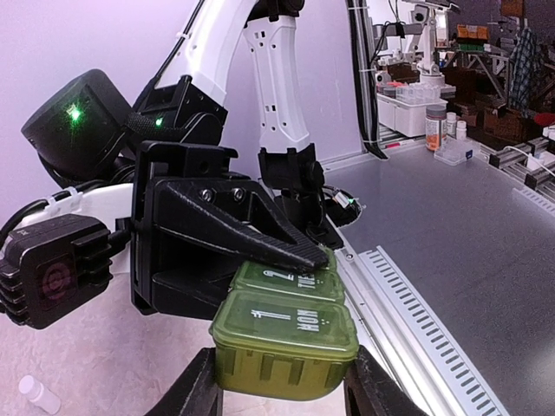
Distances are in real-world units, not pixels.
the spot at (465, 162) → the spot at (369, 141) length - 24.0 cm
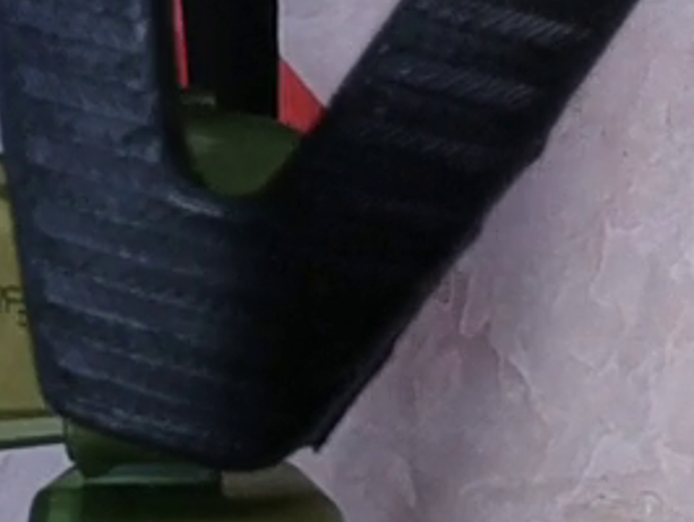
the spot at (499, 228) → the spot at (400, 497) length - 9.4 cm
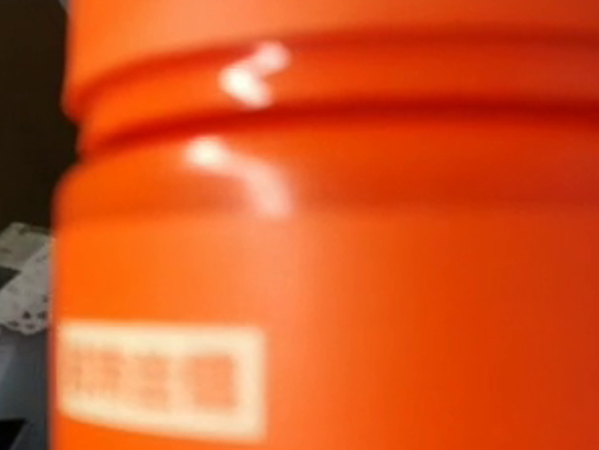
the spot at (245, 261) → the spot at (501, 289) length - 1.3 cm
